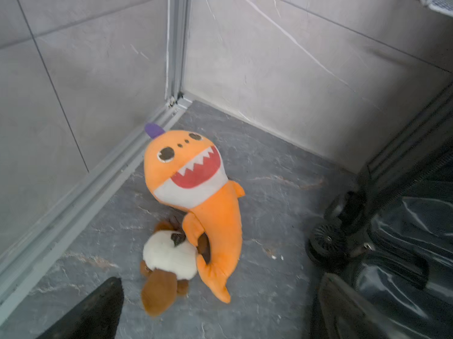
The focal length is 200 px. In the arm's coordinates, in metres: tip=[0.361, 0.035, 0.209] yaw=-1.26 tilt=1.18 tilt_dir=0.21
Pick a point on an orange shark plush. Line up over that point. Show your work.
Orange shark plush: at (192, 176)
Spot straight below the gripper: (182, 332)
Error right in the image ≈ -0.013 m (as if seen from straight overhead; perspective puts the point's pixel right of the landing spot)
Error up in the image ≈ 0.150 m
Image right, in the arm's axes = (cos(yaw), sin(yaw)) = (cos(-1.26), sin(-1.26)) = (0.306, -0.952)
Image up, in the arm's axes = (-sin(yaw), cos(yaw)) = (0.952, 0.306)
Move = error right × image right + error up × image up = -0.013 × (0.306, -0.952) + 0.150 × (0.952, 0.306) = (0.139, 0.058) m
Target = tip + move = (0.361, 0.035) + (0.139, 0.058) = (0.500, 0.093) m
Distance to move = √(0.139² + 0.058²) = 0.151 m
Lined up before moving (within 0.02 m)? 0.151 ≥ 0.02, so no
